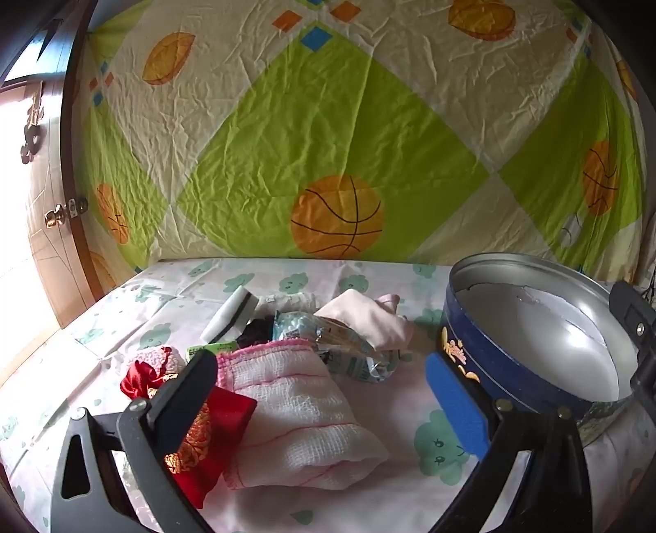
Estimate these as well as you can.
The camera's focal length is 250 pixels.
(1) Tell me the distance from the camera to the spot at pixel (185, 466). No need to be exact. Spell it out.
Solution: eight centimetres
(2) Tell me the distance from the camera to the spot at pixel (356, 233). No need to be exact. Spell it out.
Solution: thirty-nine centimetres
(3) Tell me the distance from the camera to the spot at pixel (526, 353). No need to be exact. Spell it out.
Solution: nineteen centimetres
